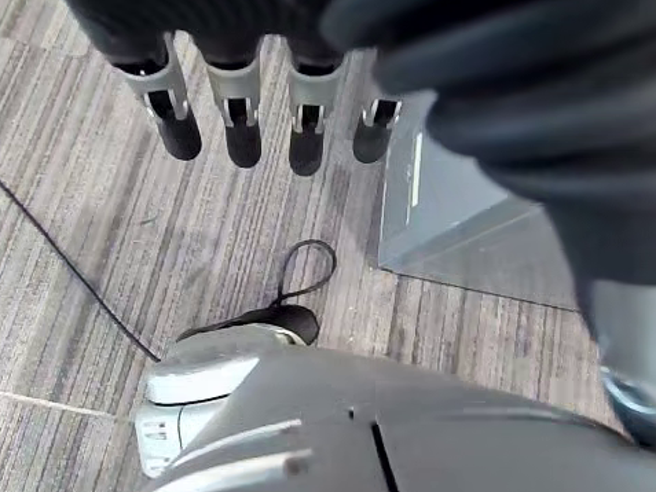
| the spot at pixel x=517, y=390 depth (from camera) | 62.9 cm |
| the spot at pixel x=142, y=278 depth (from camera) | 54.5 cm |
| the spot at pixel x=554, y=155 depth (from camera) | 7.3 cm |
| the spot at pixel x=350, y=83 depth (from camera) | 68.5 cm |
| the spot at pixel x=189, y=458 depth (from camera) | 14.2 cm |
